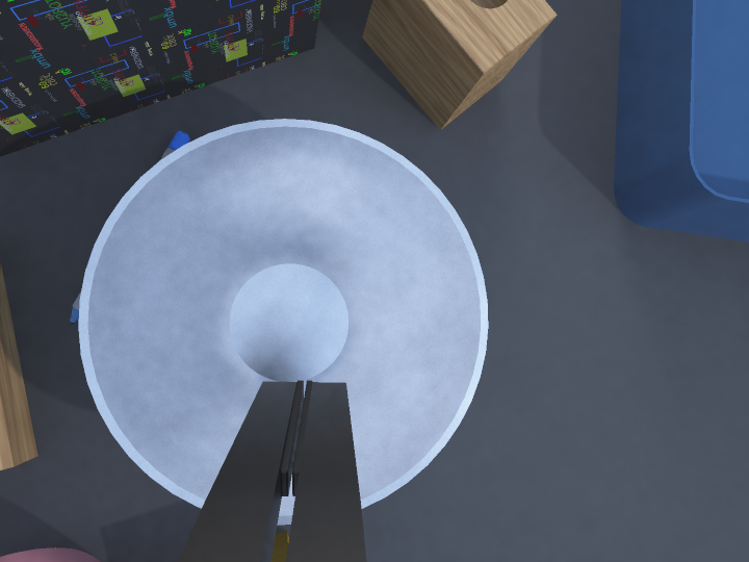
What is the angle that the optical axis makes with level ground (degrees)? 78°.
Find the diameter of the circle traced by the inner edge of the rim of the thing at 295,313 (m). 0.156 meters.
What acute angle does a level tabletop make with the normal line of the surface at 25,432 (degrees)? 0°.
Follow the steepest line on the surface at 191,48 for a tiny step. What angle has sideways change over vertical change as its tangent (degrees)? 0°.
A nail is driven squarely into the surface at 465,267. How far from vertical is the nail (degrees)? 69°.
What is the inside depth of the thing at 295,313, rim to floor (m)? 0.071 meters.
